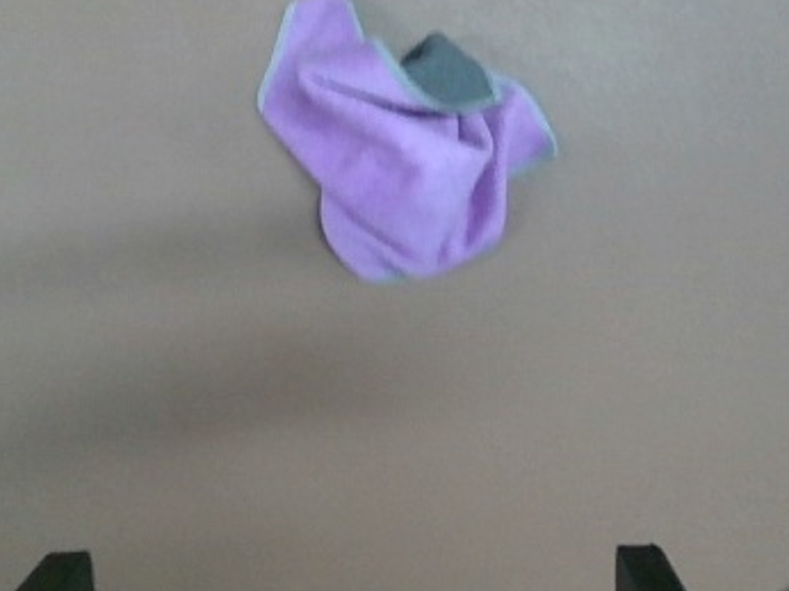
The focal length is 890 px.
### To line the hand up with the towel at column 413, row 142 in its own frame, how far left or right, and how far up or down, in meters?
right 0.013; up 0.073

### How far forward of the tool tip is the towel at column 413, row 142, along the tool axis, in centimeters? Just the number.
32.0

